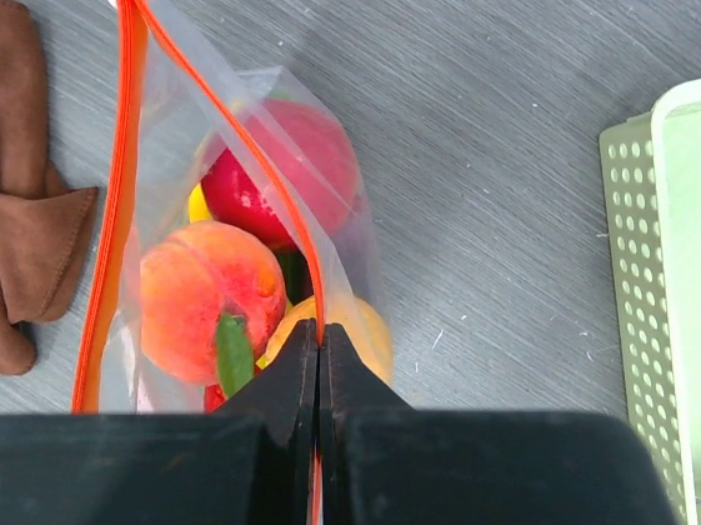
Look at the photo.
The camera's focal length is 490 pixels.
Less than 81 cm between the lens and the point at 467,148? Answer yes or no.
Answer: Yes
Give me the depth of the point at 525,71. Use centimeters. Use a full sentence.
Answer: Relative to the camera, the point at 525,71 sits at a depth of 33.2 cm.
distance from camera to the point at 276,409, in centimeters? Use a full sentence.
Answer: In this image, the depth of the point at 276,409 is roughly 7.9 cm.
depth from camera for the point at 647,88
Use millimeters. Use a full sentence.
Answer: From the viewpoint of this photo, the point at 647,88 is 332 mm away.
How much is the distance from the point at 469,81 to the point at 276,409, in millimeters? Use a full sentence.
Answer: The actual distance between the point at 469,81 and the point at 276,409 is close to 308 mm.
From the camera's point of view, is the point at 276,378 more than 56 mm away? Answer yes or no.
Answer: Yes
